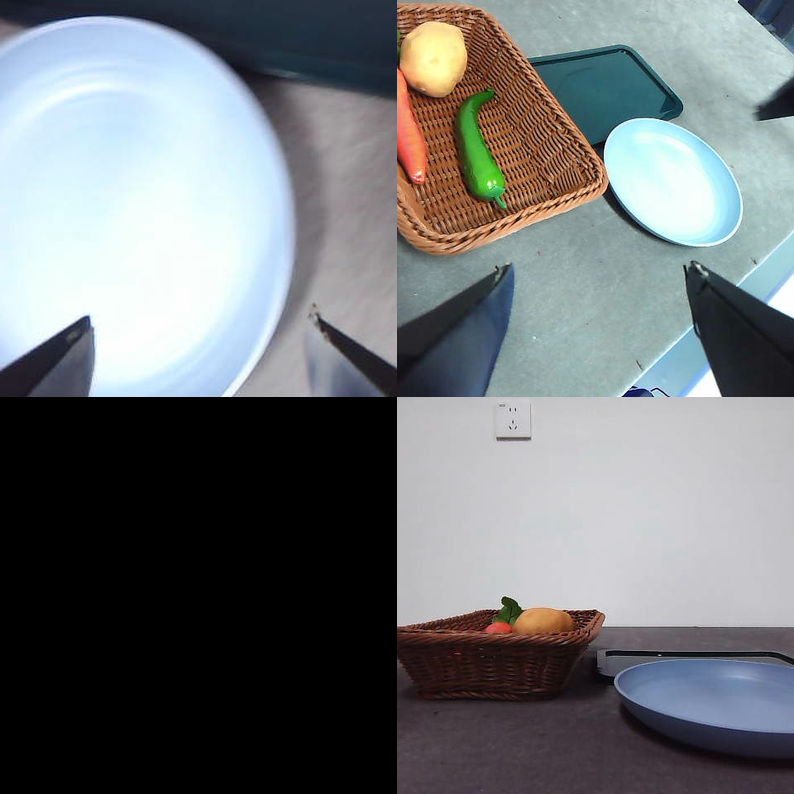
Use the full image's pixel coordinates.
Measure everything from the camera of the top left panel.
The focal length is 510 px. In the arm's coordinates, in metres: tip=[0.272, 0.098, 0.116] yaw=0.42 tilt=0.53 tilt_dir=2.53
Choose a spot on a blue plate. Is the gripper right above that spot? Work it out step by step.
Blue plate: pixel (94, 233)
Where the gripper would land: (260, 305)
Error right in the picture ≈ -0.085 m
Error up in the picture ≈ 0.033 m
Picture right, in the arm's axes = (cos(yaw), sin(yaw)) = (cos(0.42), sin(0.42)) = (0.913, 0.408)
Picture up, in the arm's axes = (-sin(yaw), cos(yaw)) = (-0.408, 0.913)
Move = error right × picture right + error up × picture up = -0.085 × (0.913, 0.408) + 0.033 × (-0.408, 0.913) = (-0.091, -0.005) m
Goal = tip + move = (0.272, 0.098) + (-0.091, -0.005) = (0.181, 0.093) m
Distance to move = √((-0.091)² + (-0.005)²) = 0.091 m
Lined up (within 0.02 m)? 0.091 ≥ 0.02, so no
